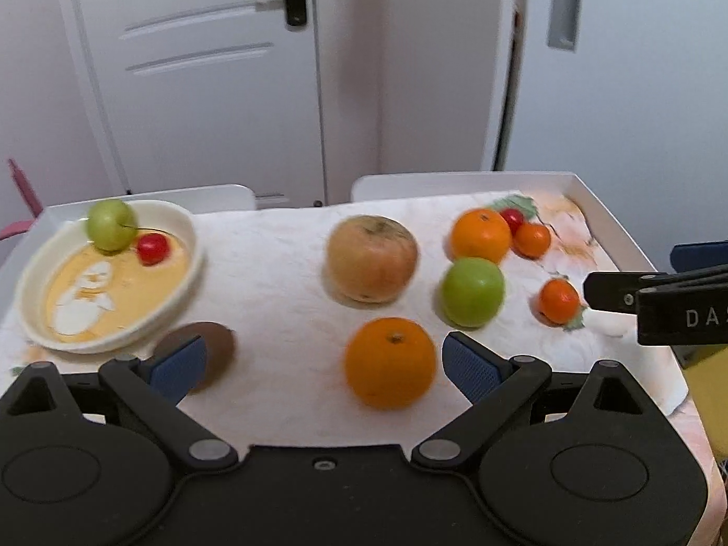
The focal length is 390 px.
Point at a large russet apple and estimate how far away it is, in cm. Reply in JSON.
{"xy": [372, 259], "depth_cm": 28.3}
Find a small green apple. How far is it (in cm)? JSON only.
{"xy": [110, 225], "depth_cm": 35.4}
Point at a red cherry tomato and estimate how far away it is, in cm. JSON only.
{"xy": [153, 249], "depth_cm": 35.2}
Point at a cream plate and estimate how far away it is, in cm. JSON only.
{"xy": [43, 274], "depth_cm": 33.5}
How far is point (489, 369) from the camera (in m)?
0.108
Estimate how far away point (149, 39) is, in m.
1.034
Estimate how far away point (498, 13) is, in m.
0.359
